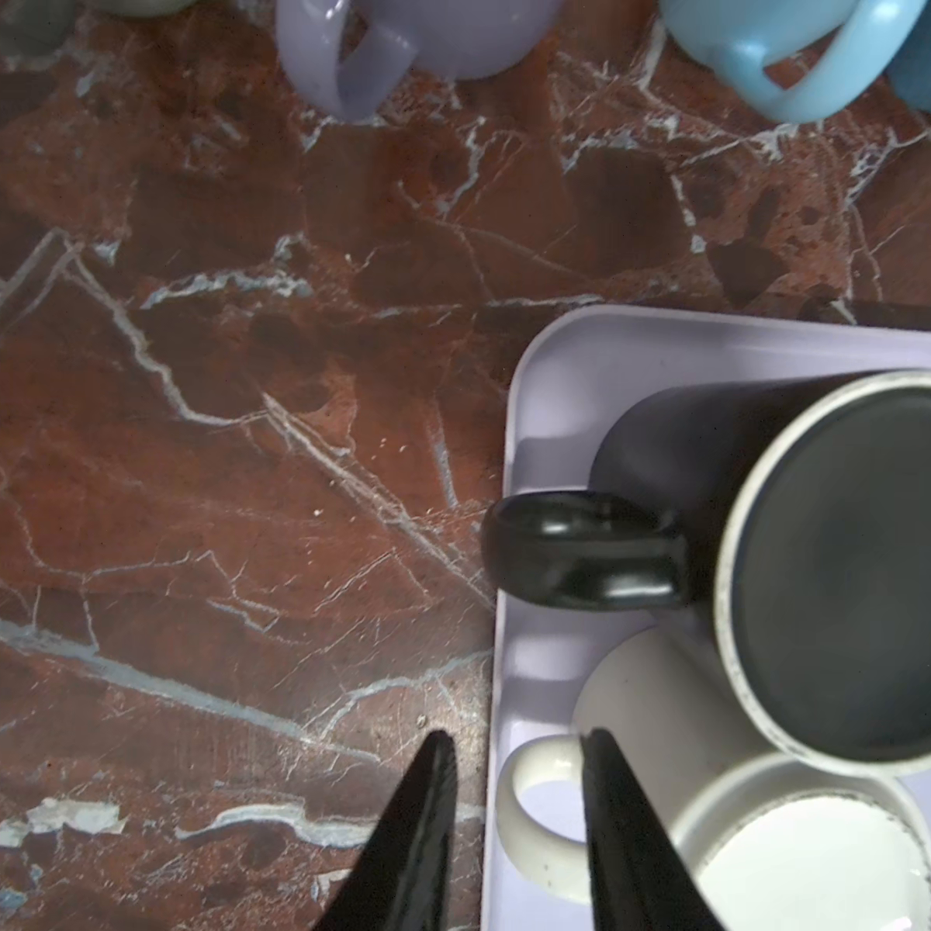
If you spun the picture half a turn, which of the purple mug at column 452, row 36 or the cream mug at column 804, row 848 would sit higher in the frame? The cream mug
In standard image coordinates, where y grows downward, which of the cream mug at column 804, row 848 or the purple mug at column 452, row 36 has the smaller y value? The purple mug
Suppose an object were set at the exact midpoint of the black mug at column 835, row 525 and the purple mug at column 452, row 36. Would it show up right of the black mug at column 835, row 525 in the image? No
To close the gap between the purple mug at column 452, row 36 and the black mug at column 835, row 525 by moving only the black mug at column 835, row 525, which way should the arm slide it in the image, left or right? Left
